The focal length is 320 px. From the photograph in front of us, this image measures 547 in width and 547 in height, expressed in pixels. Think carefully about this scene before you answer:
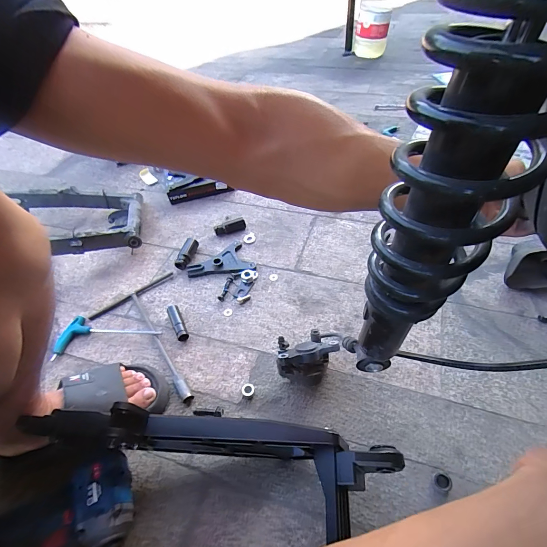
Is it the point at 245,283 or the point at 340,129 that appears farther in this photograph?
the point at 245,283

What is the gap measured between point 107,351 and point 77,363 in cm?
5.3

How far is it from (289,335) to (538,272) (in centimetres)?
49.6

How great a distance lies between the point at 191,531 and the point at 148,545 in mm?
55

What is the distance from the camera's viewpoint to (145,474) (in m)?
0.449

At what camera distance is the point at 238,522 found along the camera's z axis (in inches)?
15.86

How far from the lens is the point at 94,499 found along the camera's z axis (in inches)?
15.10

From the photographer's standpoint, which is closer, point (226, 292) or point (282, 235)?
point (226, 292)

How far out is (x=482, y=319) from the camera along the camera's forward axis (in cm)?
55.2

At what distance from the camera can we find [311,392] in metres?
0.501

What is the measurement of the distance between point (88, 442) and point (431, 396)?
47.9cm

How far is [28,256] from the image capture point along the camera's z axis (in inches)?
10.40

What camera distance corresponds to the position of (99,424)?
38.4 cm

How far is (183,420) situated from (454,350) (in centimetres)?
44.3

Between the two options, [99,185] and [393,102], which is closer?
[99,185]

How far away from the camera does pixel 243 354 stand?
558 mm

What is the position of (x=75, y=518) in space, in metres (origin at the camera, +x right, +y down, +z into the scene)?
(-0.235, 0.292, 0.376)

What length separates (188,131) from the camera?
0.238 m

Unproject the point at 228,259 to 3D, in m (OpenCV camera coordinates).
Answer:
(-0.097, -0.029, 0.707)

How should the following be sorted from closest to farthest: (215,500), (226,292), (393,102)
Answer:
(215,500) < (226,292) < (393,102)

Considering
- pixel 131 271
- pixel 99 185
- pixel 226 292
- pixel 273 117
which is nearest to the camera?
pixel 273 117

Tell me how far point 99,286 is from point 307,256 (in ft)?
1.490

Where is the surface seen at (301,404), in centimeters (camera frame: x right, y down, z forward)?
(4.5, 20.8, 48.9)
